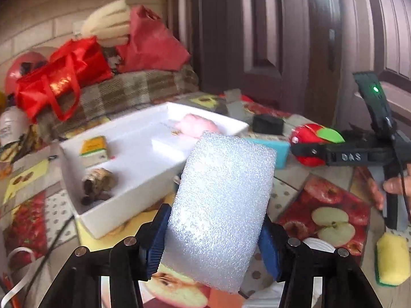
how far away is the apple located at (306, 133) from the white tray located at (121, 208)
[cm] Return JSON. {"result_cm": 24.6}
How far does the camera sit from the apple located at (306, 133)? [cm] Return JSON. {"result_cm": 21.3}
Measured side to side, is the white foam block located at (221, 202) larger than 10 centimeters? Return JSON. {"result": false}
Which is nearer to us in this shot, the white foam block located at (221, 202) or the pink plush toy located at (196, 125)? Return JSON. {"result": "white foam block"}
